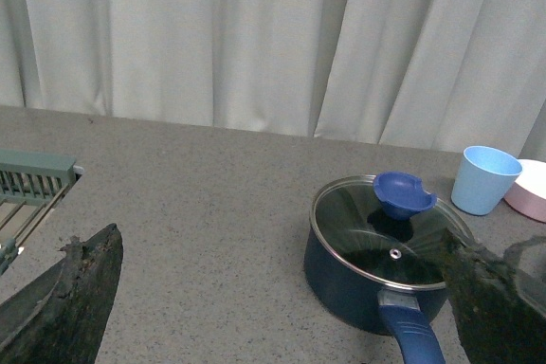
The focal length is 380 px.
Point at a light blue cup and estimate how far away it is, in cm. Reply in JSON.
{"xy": [487, 172], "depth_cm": 51.3}
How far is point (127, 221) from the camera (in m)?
0.506
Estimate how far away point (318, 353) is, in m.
0.365
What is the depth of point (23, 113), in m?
0.753
